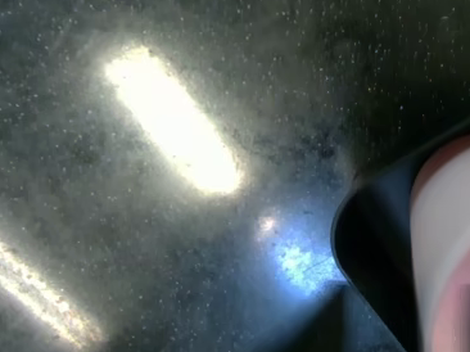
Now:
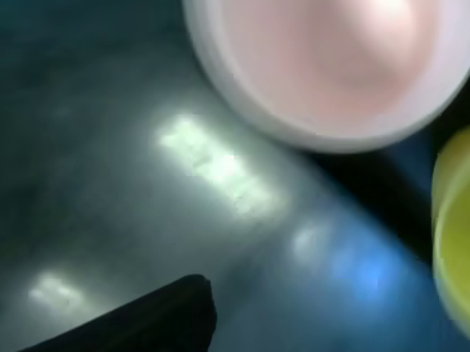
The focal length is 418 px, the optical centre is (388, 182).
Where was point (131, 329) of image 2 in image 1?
on the gripper
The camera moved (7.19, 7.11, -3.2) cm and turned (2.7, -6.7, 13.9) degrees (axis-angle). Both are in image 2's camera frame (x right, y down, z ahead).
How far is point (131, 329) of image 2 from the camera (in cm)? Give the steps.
In image 1: it moves with the camera, so can't triangulate
Depth by eye ≈ 7.3 cm
